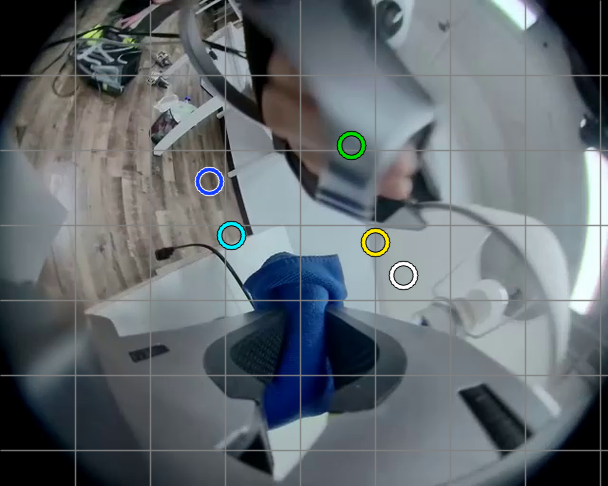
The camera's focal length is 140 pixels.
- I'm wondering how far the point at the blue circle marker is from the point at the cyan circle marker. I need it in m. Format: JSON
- {"answer_m": 0.57}
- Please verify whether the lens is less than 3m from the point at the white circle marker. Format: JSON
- {"answer": true}
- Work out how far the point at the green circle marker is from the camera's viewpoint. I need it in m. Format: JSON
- {"answer_m": 0.08}
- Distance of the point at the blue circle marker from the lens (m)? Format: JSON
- {"answer_m": 1.18}
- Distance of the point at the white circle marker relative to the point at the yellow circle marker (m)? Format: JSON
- {"answer_m": 0.49}
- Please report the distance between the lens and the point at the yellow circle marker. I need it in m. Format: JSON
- {"answer_m": 1.50}
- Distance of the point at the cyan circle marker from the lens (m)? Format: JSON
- {"answer_m": 1.34}
